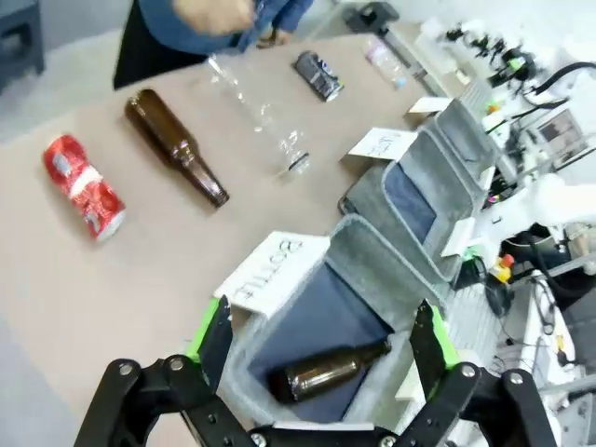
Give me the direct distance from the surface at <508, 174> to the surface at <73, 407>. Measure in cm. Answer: approximately 230.8 centimeters
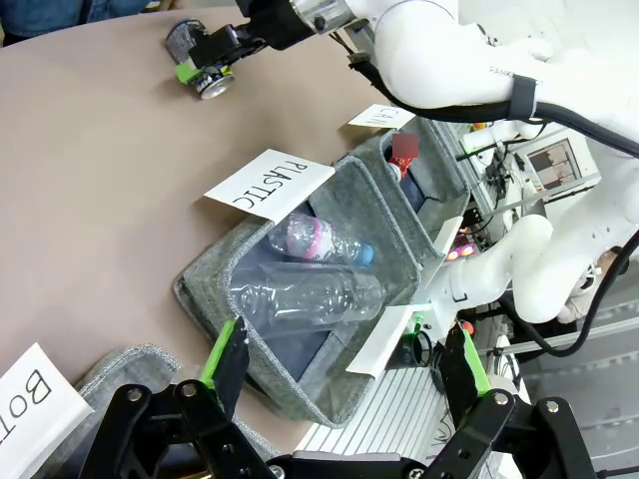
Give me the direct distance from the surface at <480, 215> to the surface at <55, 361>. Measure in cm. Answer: approximately 200.0 centimeters
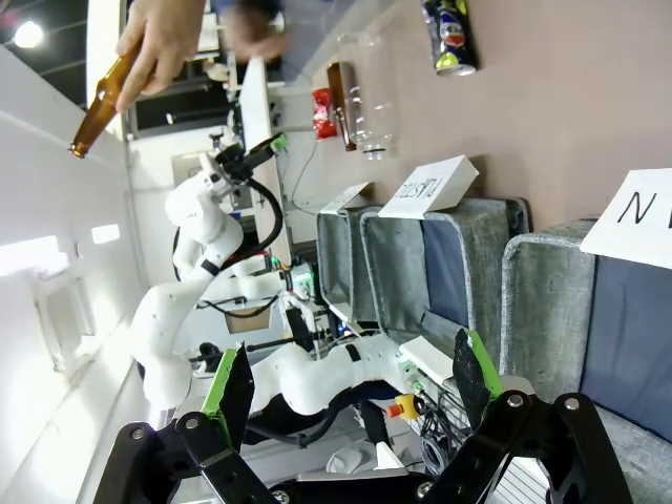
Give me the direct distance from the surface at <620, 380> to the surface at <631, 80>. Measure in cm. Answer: approximately 28.0 centimeters
